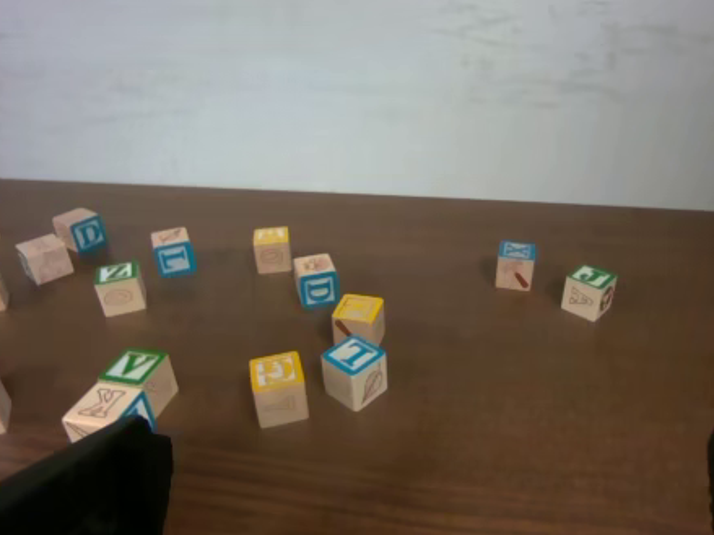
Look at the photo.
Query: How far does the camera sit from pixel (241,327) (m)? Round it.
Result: 0.43 metres.
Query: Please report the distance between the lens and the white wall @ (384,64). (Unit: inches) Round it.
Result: 22 inches.
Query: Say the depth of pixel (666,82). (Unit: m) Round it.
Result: 0.52 metres.
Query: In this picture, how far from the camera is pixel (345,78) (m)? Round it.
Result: 0.59 metres.
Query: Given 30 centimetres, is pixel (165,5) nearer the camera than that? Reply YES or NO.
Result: NO.
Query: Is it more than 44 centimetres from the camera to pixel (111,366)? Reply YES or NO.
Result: NO.
